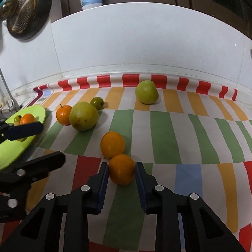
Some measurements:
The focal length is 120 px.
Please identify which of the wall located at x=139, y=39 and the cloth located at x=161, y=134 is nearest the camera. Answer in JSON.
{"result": "cloth"}

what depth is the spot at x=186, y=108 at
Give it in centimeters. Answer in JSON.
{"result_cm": 23.4}

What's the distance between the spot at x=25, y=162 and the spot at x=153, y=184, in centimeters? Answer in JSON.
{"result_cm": 10.5}

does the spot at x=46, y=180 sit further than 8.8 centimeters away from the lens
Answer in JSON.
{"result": true}

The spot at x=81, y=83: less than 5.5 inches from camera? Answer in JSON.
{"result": false}

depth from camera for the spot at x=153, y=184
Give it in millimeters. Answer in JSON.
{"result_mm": 81}

